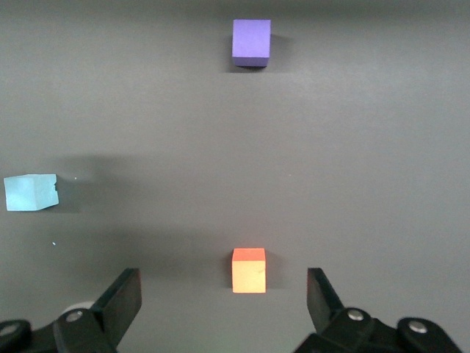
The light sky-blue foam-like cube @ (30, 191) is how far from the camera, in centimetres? It's 52.7 centimetres away.
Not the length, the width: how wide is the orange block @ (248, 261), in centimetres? Around 6.1 centimetres across.
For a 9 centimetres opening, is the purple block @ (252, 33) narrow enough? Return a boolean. True
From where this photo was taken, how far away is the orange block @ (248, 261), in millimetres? I'd estimate 522 millimetres.
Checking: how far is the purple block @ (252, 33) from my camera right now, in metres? It's 0.470 metres away.
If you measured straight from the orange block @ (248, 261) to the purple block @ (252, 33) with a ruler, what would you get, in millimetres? Just about 397 millimetres.
